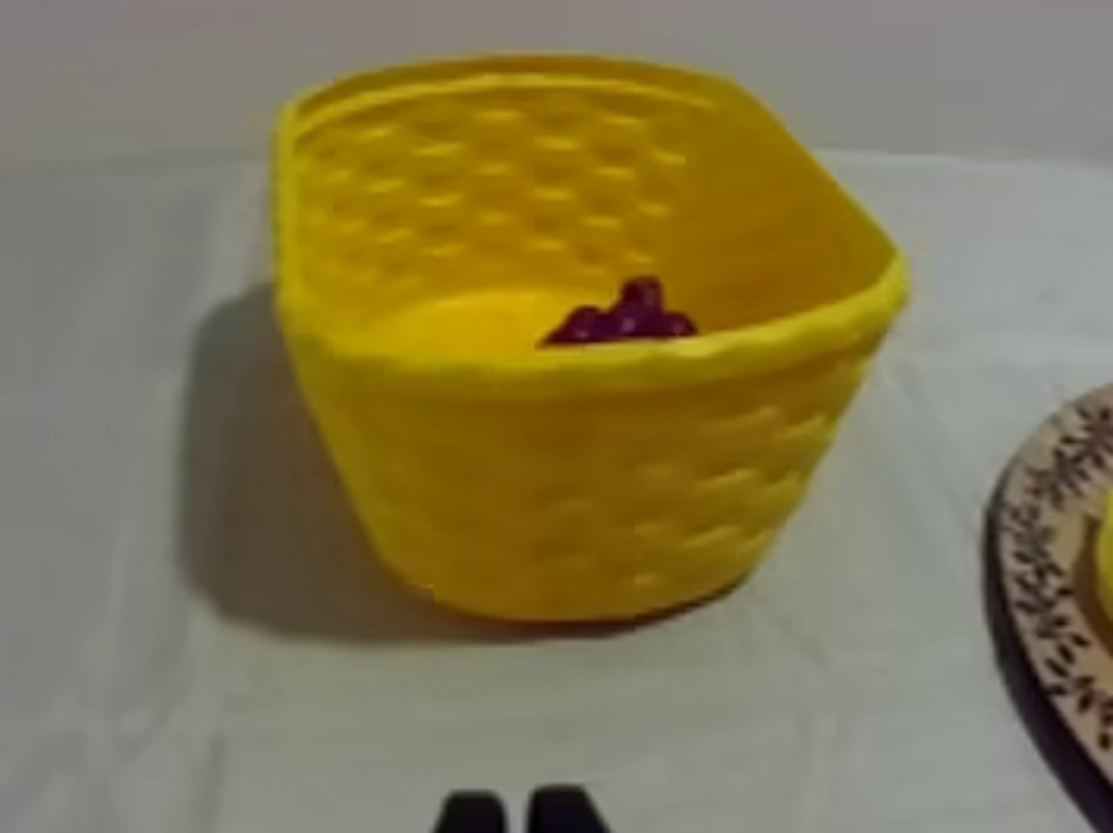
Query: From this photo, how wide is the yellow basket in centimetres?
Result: I'd say 16.8 centimetres.
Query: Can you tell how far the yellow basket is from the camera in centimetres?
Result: The depth is 33.4 centimetres.
